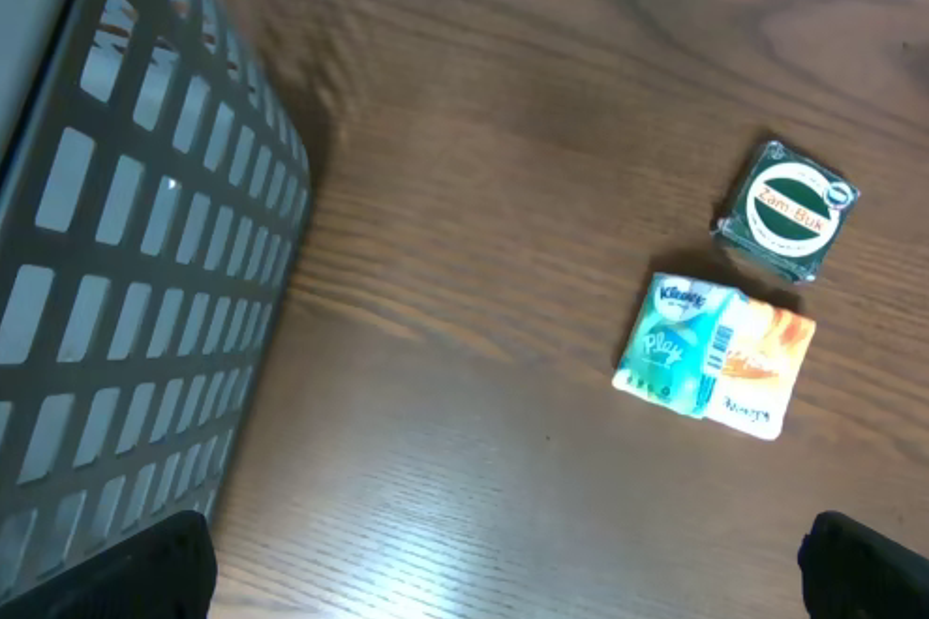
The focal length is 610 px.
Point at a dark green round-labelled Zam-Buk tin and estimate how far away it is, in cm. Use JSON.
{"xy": [794, 199], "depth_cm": 36.0}
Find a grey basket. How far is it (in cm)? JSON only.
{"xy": [91, 276], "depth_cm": 17.7}
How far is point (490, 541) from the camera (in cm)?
37.8
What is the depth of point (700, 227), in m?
0.383
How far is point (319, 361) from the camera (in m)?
0.384
